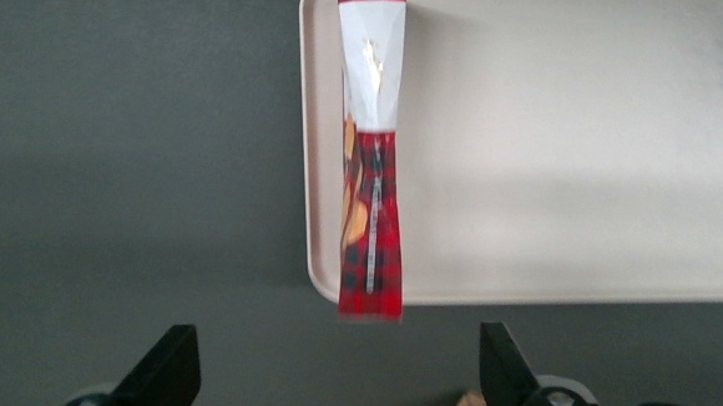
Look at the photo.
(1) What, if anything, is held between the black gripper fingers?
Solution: Nothing
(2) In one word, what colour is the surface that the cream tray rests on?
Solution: Grey
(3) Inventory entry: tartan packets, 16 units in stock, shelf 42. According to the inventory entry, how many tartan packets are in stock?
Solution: 16 units
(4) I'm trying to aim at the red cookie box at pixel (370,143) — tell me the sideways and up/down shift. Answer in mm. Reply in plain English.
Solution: 12 mm to the right and 49 mm up, then it's aligned.
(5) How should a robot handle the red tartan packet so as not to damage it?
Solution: Grip it gently by its sides, without squeezing hard enough to crush it.
